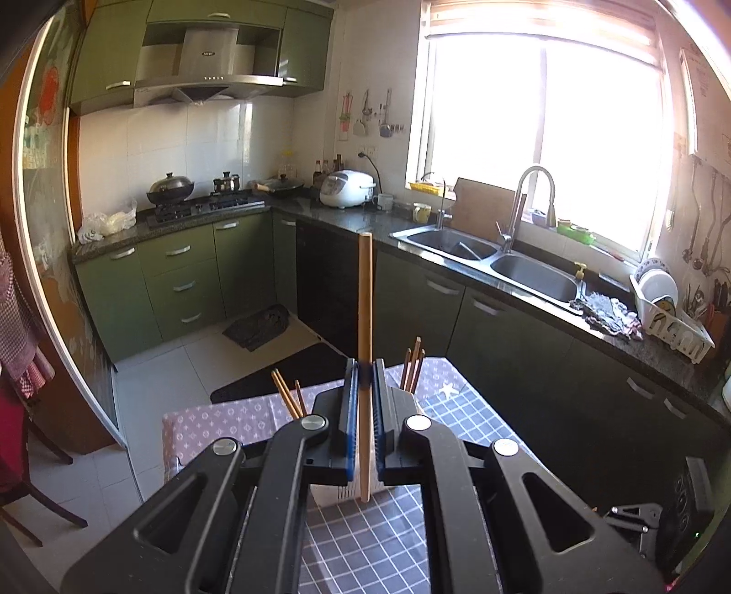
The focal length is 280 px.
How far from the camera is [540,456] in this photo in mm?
822

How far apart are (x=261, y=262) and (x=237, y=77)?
1.234 meters

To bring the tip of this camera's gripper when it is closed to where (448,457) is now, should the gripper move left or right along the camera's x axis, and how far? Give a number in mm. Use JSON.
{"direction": "right", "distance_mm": 24}

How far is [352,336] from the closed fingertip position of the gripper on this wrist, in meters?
1.363

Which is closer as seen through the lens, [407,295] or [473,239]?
[407,295]

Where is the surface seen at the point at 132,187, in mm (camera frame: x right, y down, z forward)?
(-1546, -753, 1301)

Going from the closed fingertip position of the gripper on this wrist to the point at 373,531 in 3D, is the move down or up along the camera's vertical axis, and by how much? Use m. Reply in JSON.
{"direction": "down", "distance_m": 0.286}

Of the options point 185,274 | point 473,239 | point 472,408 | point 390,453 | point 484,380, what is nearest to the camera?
point 390,453

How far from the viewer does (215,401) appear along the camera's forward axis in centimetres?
125.7

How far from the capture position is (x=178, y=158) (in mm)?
1473

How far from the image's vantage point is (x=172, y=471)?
1.041ft

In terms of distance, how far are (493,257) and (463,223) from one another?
35.9 cm

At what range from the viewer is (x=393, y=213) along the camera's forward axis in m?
1.581

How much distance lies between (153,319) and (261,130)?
5.256 ft

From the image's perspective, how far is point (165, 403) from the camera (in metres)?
1.165

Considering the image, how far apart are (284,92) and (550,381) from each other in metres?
2.408

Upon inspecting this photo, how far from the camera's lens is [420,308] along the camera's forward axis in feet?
3.532

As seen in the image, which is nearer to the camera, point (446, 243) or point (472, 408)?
point (472, 408)

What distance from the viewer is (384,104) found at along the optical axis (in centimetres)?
146.8

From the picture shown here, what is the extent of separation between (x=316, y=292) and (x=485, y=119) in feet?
4.525

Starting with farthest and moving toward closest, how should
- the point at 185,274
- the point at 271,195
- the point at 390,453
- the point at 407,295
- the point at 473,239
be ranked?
the point at 271,195
the point at 185,274
the point at 473,239
the point at 407,295
the point at 390,453

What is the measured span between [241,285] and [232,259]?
20.2 centimetres

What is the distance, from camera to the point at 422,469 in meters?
0.069

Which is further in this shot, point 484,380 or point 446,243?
point 446,243

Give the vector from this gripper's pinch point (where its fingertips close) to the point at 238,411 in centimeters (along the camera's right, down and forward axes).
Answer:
(-22.9, 17.1, 32.5)

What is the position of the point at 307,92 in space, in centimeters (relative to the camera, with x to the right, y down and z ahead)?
(-42.4, -159.3, 170.2)

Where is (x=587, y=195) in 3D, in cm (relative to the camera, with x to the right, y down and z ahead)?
(107.7, -49.9, 95.7)
